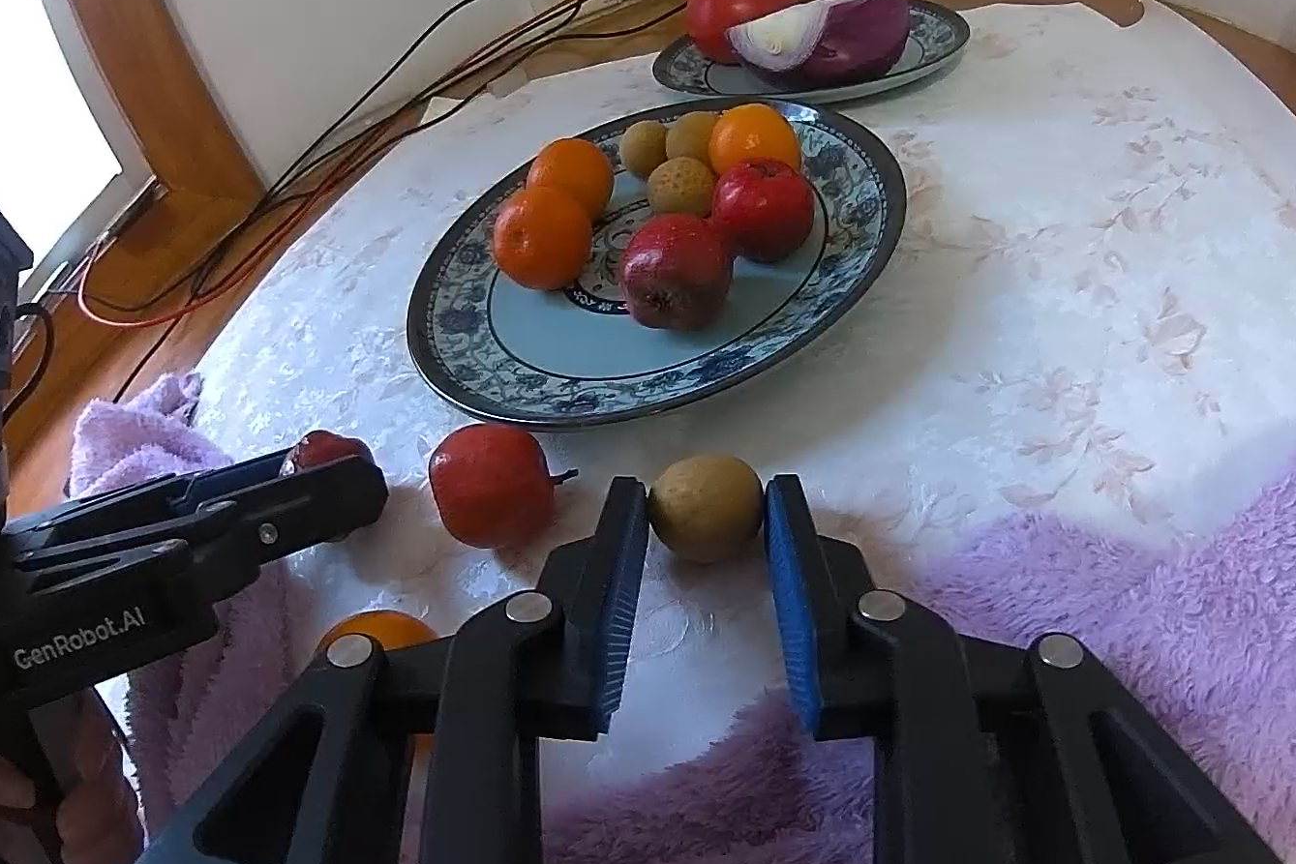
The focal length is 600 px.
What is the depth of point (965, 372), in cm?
14.2
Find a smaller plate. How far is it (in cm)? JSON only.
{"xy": [941, 34], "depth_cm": 27.8}
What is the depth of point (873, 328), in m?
0.16
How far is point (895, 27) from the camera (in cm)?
21.8
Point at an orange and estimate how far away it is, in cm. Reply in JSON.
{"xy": [543, 230], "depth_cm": 18.4}
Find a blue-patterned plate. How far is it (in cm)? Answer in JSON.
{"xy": [527, 357], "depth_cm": 18.0}
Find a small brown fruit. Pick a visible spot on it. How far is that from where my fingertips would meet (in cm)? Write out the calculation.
Where the fingertips would meet: pixel (710, 508), depth ~ 12.9 cm
Small brown fruit: pixel (705, 501), depth ~ 11.4 cm
Ahead = object depth - fingertip depth = 11.4 - 12.9 = -1.5 cm
Right of the fingertips ~ -0.1 cm
Down from the fingertips ~ -0.6 cm
Distance = sqrt(ahead**2 + right**2 + down**2) = sqrt((-1.5)**2 + (-0.1)**2 + (-0.6)**2) = 1.6 cm
